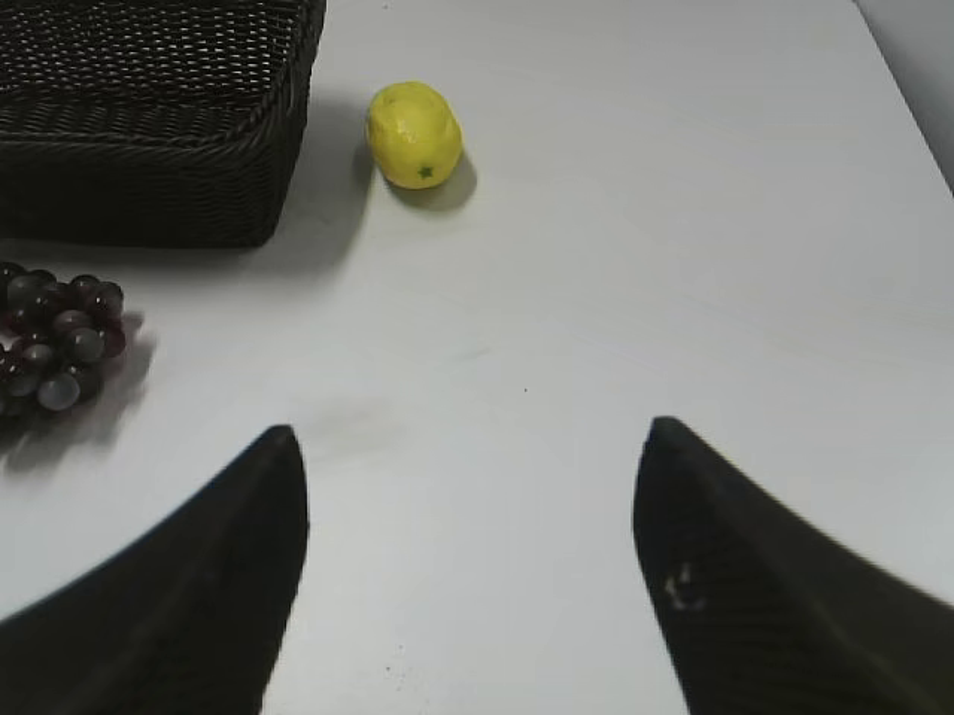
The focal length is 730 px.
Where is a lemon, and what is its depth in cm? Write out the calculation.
Location: (415, 134)
Edges: (397, 84), (431, 188)
Size in the image = sqrt((431 - 397)^2 + (188 - 84)^2) = 109 px
Physical size: about 7.4 cm
Distance = focal length * physical size / size in the image = 730 * 7.4 / 109 = 49.6 cm
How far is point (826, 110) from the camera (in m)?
0.535
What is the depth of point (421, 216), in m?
0.503
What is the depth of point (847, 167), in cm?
49.6
